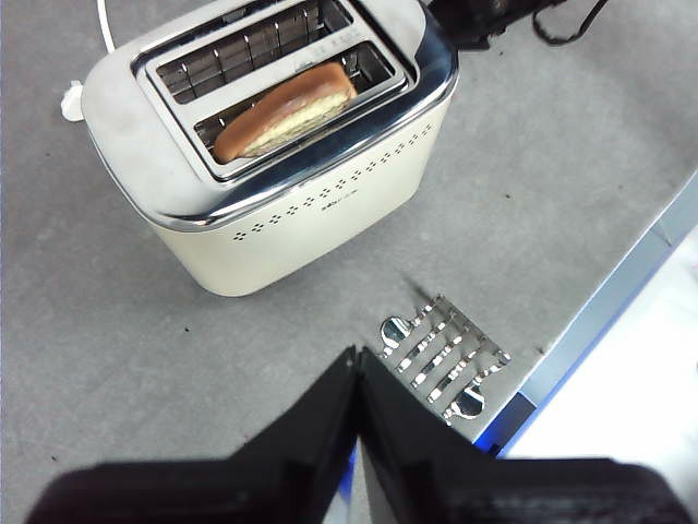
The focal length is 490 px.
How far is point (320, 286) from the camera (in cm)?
47.6
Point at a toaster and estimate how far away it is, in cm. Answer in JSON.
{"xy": [243, 221], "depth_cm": 31.5}
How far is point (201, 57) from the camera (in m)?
0.350
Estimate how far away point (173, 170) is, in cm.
30.4
